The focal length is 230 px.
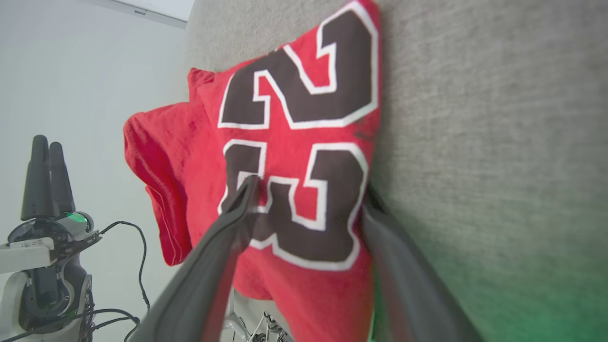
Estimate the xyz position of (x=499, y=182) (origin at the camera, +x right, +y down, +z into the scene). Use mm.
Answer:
(48, 3, 54)

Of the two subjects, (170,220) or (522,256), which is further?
(170,220)

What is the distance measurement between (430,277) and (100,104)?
92.8cm

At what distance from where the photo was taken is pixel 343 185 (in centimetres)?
8.2

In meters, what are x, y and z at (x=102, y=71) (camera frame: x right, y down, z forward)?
(-0.629, -0.307, 0.702)

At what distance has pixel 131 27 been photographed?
0.779 m

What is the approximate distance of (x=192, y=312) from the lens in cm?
5.4

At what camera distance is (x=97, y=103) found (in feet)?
2.229

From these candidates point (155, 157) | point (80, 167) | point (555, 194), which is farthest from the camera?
point (80, 167)

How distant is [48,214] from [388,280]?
12.17 inches

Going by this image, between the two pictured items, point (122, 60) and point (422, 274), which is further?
point (122, 60)

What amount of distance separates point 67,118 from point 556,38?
94.4 cm

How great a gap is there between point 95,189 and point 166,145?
67.8 centimetres

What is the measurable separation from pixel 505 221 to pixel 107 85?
96.2cm

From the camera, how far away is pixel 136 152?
0.641 feet

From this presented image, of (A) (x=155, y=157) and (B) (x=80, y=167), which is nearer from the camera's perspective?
(A) (x=155, y=157)

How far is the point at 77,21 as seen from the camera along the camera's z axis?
0.687 metres

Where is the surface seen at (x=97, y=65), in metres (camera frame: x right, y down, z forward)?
(-0.642, -0.323, 0.698)

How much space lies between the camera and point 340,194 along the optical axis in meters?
0.083

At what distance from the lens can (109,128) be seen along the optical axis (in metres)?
0.692

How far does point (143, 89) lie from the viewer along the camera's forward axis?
75.0 centimetres

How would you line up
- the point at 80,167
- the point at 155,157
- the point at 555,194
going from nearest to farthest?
the point at 555,194 < the point at 155,157 < the point at 80,167

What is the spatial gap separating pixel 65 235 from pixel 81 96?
67.1 centimetres
